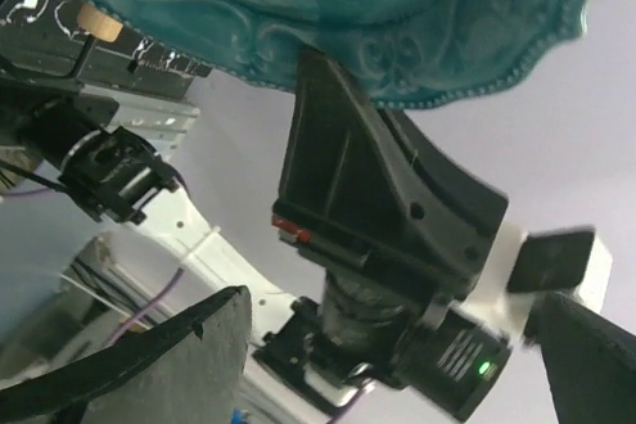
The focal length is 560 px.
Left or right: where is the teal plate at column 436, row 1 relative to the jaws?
right

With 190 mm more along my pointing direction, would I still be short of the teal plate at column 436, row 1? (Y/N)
N.

